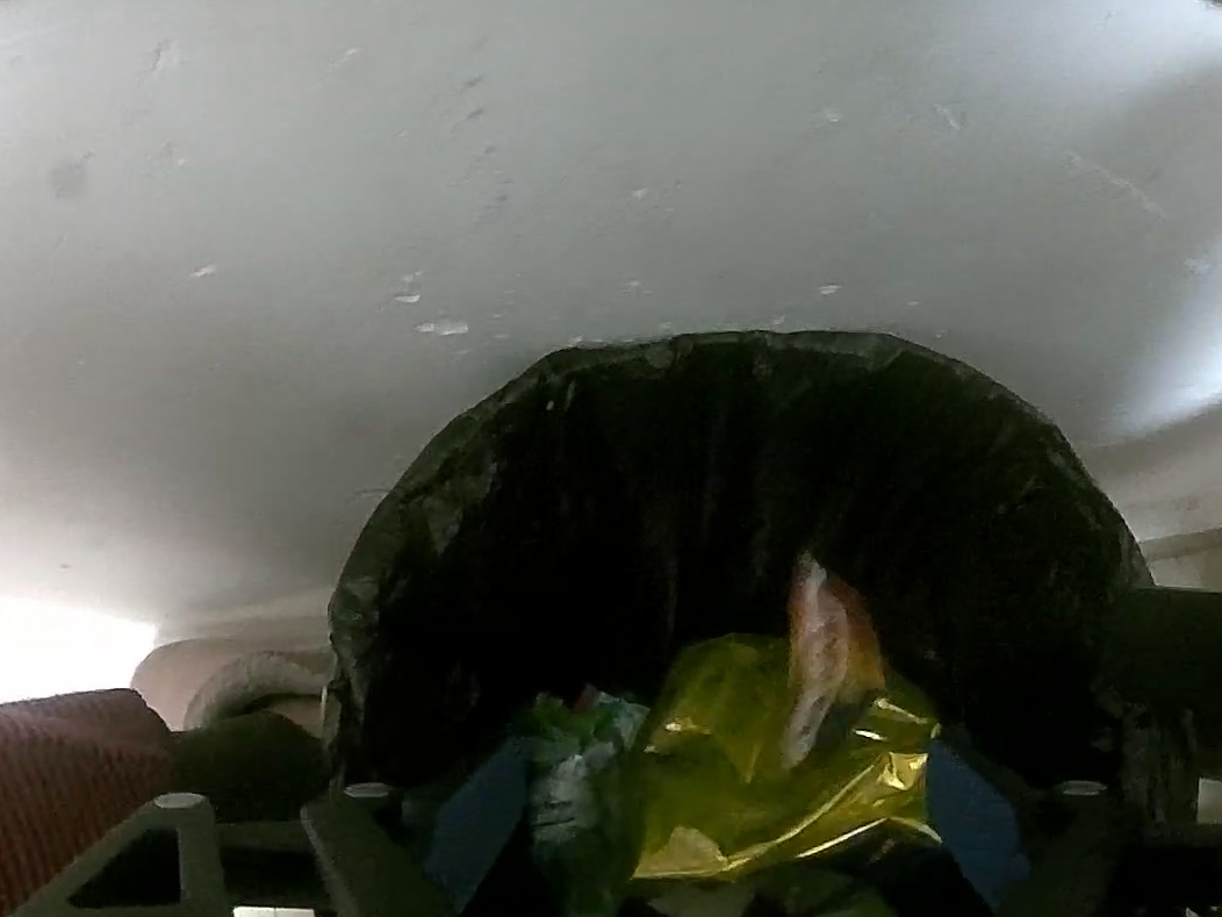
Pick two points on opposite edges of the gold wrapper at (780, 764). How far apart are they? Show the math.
True size ≈ 9.0 cm
Endpoints: (778, 640), (783, 863)
Size in pixels = sqrt((783 - 778)^2 + (863 - 640)^2) = 223 px
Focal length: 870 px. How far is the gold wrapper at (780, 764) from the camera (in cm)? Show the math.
Distance = focal length * true size / size in pixels = 870 * 9.0 / 223 = 35.1 cm
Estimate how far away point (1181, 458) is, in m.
0.483
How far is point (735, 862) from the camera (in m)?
0.314
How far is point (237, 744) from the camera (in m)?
0.270
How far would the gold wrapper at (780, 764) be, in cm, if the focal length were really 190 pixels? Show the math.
Distance = focal length * true size / size in pixels = 190 * 9.0 / 223 = 7.7 cm
